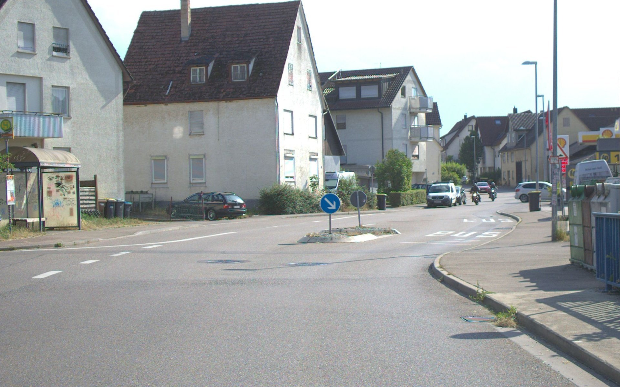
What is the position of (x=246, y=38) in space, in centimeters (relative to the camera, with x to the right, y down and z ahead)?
(-368, -907, 6664)

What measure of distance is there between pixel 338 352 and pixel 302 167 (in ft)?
184

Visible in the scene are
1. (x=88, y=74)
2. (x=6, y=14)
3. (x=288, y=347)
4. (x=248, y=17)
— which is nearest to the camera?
(x=288, y=347)

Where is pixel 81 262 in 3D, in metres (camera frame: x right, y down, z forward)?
(-4.59, 1.46, 22.39)

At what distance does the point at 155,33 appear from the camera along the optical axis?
226 feet

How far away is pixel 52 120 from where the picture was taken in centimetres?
4623

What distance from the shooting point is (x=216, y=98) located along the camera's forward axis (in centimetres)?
6416

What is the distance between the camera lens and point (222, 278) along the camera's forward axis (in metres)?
18.2

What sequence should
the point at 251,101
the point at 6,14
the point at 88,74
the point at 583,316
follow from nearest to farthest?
the point at 583,316 < the point at 6,14 < the point at 88,74 < the point at 251,101

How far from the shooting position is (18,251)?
26392mm

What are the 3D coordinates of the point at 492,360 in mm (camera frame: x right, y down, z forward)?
(1571, 1447, 9413)

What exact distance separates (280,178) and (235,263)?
41.3 meters

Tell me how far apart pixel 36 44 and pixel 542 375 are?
41.5 metres

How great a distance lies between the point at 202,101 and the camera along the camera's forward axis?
64.4m

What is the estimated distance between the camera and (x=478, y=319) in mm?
12348

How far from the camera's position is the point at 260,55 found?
210 ft

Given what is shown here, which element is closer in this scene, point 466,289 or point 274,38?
point 466,289

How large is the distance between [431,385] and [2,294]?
9531mm

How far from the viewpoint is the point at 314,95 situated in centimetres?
6841

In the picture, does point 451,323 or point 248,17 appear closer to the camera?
point 451,323

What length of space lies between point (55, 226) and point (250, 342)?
2467 centimetres

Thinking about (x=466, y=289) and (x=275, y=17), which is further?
(x=275, y=17)

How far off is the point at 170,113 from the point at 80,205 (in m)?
27.6
